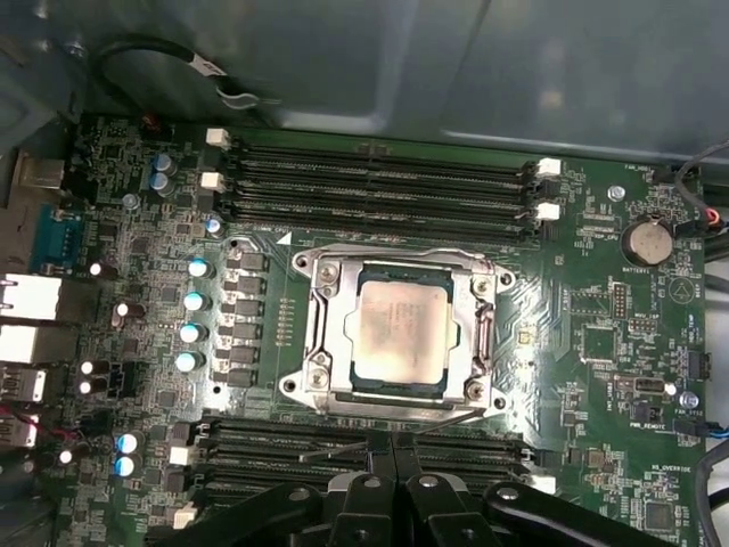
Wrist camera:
distance from camera to the point at (721, 370): 22.0cm
larger camera distance the cpu cover near (478, 331) or the point at (565, 522): The cpu cover near (478, 331)
the point at (23, 230) z-depth: 18.6cm
the point at (43, 247) depth: 19.6cm
the point at (133, 333) depth: 20.1cm
depth to the point at (228, 321): 20.2cm
viewer distance to the point at (81, 341): 20.0cm
